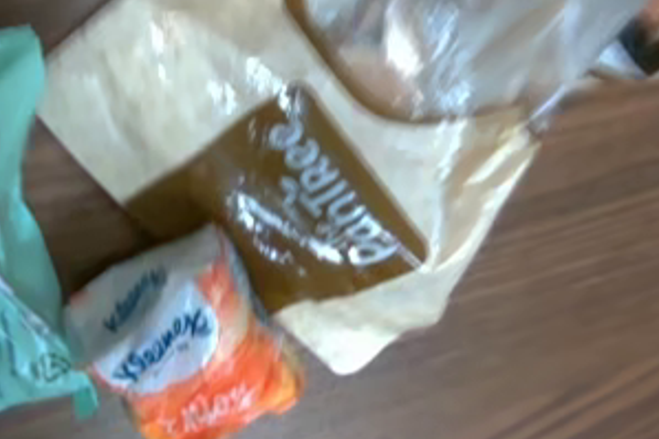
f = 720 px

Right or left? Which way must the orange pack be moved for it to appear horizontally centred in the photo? right
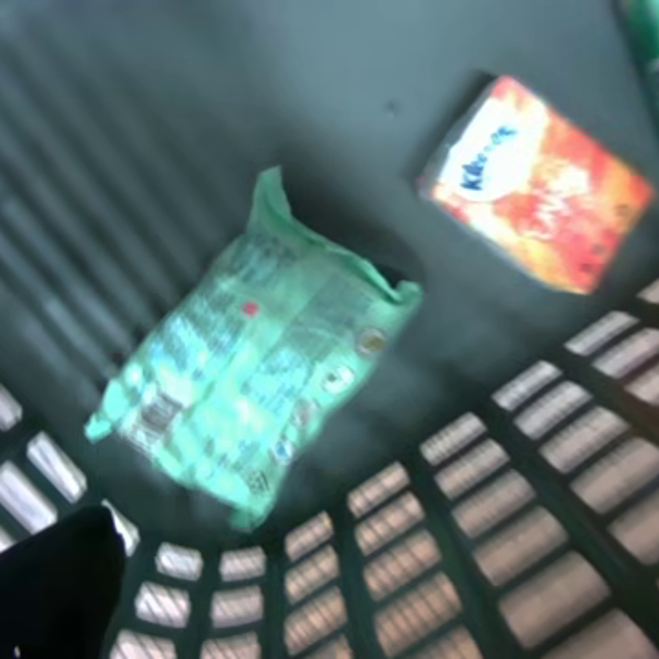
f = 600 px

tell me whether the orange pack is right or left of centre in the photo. right
